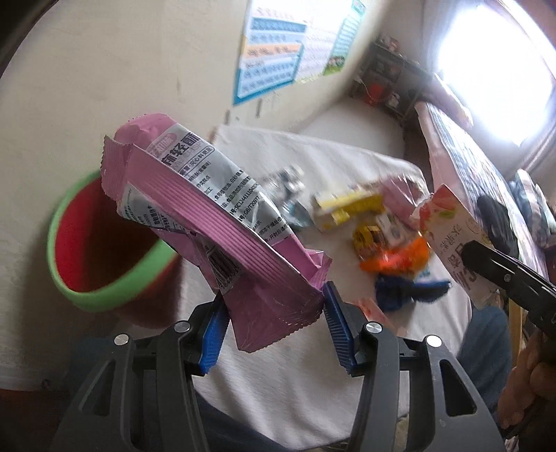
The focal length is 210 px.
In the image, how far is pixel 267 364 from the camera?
0.201 meters

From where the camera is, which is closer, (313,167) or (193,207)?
(193,207)

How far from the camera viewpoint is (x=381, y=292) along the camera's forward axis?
0.879ft

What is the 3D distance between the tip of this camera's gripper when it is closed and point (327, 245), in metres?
0.182

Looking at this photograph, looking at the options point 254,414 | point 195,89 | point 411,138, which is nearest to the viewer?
point 254,414

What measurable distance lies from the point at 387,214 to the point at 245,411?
1.084 feet

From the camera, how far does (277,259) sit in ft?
0.278

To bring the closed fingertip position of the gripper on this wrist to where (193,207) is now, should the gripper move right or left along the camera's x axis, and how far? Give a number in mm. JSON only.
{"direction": "left", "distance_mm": 31}

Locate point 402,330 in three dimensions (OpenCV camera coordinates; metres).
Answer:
(0.182, 0.141, 0.253)

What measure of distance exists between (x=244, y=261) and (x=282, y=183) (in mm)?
212

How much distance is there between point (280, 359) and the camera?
20.7 centimetres

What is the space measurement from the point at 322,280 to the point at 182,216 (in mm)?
71

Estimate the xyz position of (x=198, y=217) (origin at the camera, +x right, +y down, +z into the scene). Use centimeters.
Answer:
(-2.9, -0.6, 7.5)

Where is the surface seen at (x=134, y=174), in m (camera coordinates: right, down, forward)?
(-0.062, -0.026, 0.074)

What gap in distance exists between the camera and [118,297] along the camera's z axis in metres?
0.159

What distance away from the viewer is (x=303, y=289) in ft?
0.304

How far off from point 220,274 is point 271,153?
0.326m

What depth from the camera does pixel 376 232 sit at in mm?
284

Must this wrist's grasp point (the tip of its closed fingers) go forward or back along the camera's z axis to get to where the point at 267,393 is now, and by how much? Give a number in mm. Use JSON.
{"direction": "forward", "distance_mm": 53}

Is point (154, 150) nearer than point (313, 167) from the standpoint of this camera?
Yes

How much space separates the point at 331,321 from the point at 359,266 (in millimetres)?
220

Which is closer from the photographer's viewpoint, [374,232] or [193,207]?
[193,207]

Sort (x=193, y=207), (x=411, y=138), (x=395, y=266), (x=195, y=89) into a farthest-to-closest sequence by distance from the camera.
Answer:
1. (x=411, y=138)
2. (x=195, y=89)
3. (x=395, y=266)
4. (x=193, y=207)

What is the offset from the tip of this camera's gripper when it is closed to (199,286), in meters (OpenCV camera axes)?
(-0.090, 0.025, 0.096)

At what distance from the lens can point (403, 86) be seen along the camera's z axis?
159.0cm

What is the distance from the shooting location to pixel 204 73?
0.355 meters
